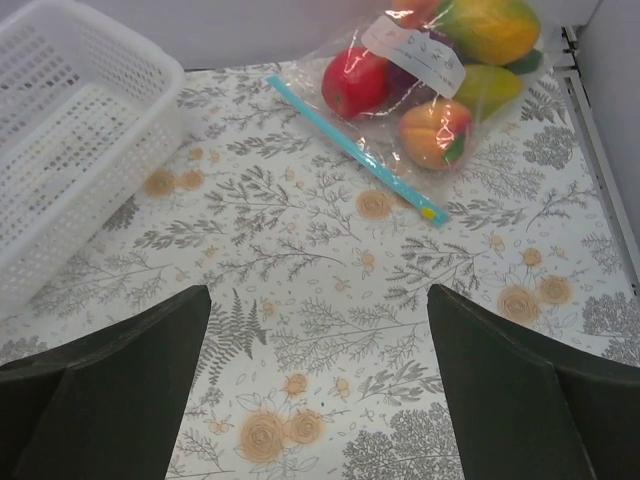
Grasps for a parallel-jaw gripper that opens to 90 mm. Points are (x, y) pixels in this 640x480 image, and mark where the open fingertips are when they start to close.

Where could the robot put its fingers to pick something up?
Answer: [[326, 160], [366, 147]]

